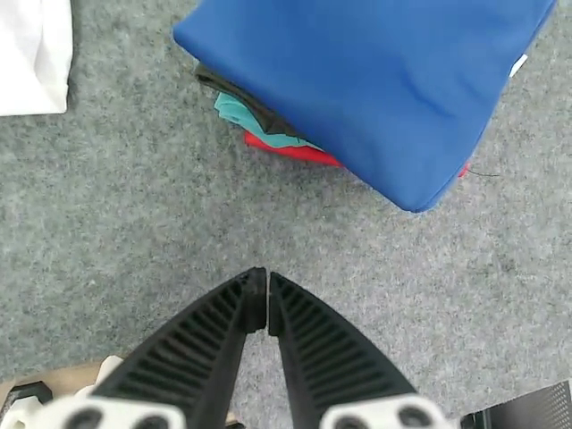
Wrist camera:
**Question:** Which has the lower depth value, point (395, 167) or point (475, 270)? Use a full sentence.
**Answer:** Between point (395, 167) and point (475, 270), the one closer to the camera is point (395, 167).

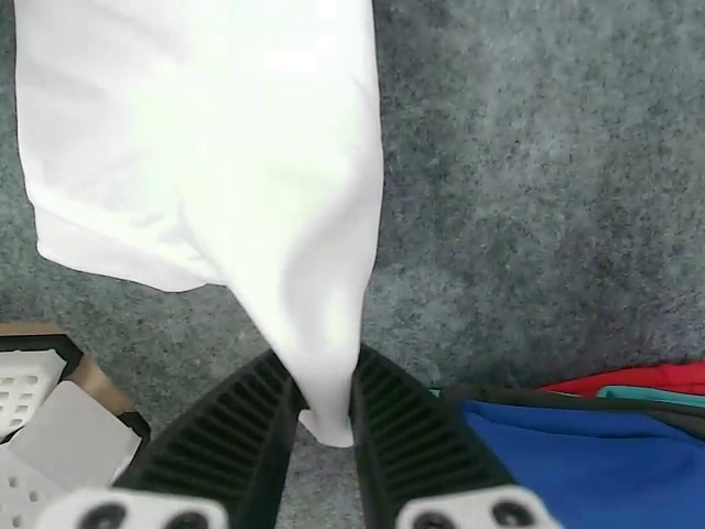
**Question:** Which has the lower depth value, point (565, 238) or point (153, 94)? Use a full sentence.
**Answer:** Between point (565, 238) and point (153, 94), the one closer to the camera is point (153, 94).

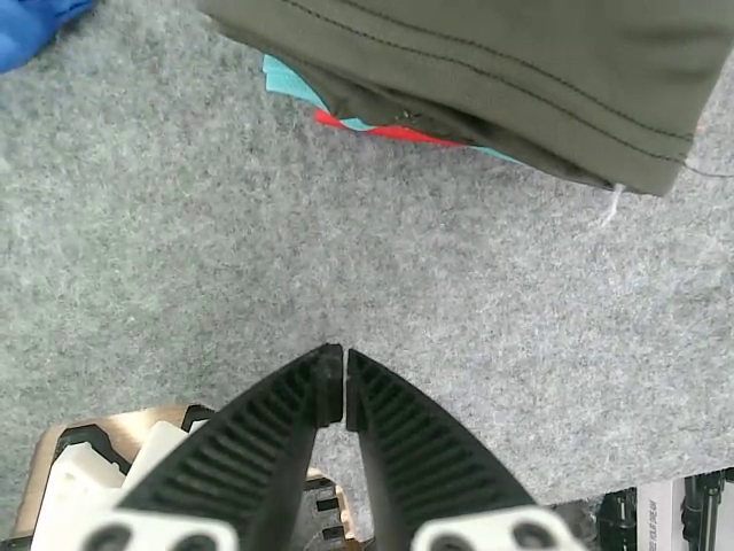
**Question:** Which has the lower depth value, point (38, 468) or point (461, 103)? Use a full sentence.
**Answer:** Between point (38, 468) and point (461, 103), the one closer to the camera is point (461, 103).

